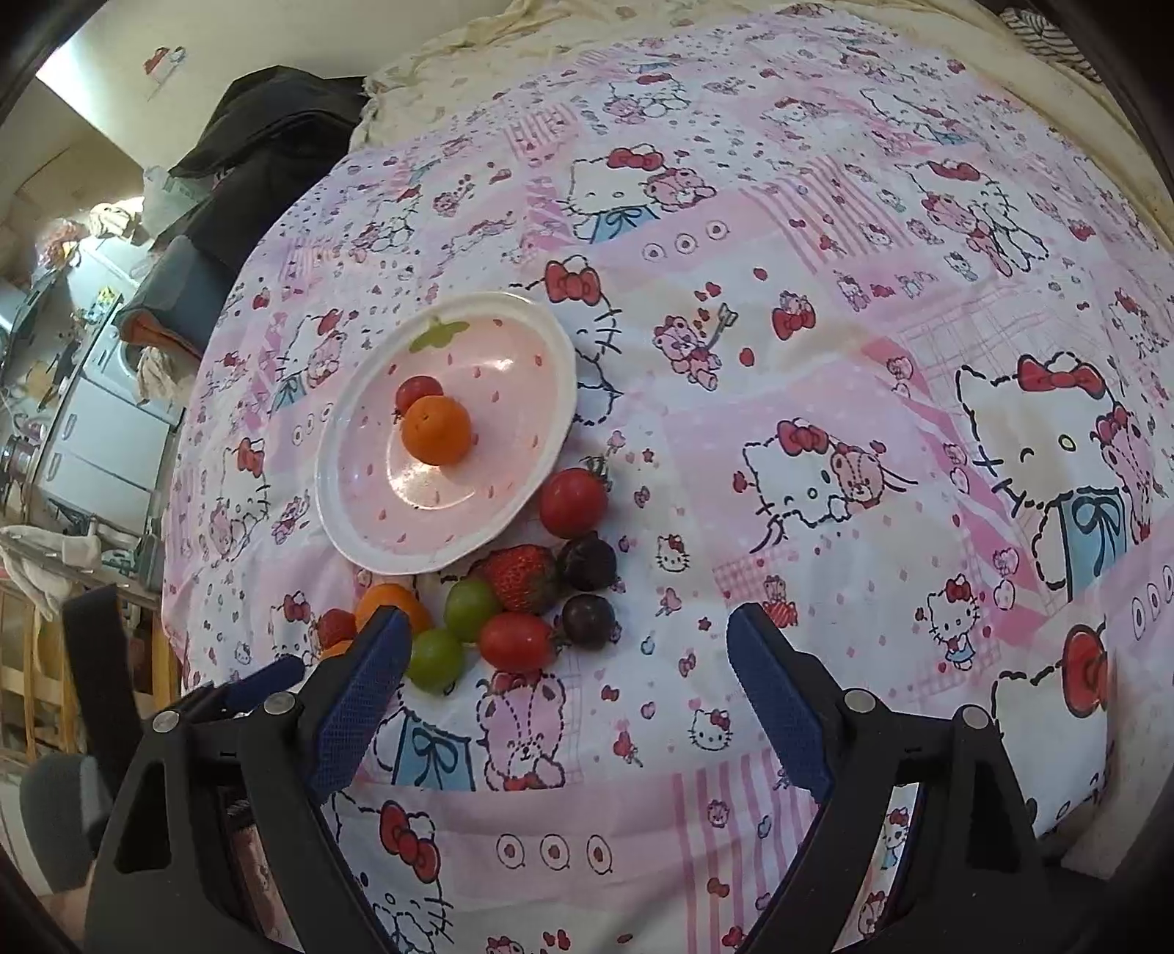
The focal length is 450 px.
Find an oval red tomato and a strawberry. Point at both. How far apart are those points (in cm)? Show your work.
Oval red tomato: at (572, 498), depth ≈ 20.9 cm
Strawberry: at (523, 577), depth ≈ 19.9 cm
Difference across the image ≈ 4.2 cm
Depth difference = 20.9 - 19.9 = 1.0 cm
Distance = √(difference across the image² + depth difference²) = √(4.2² + 1.0²) = 4.3 cm
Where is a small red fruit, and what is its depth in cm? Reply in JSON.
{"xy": [422, 385], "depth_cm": 28.0}
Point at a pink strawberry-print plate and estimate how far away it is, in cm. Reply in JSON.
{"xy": [397, 514], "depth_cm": 27.8}
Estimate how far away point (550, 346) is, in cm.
26.0
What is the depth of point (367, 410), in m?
0.315
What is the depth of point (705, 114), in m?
0.300
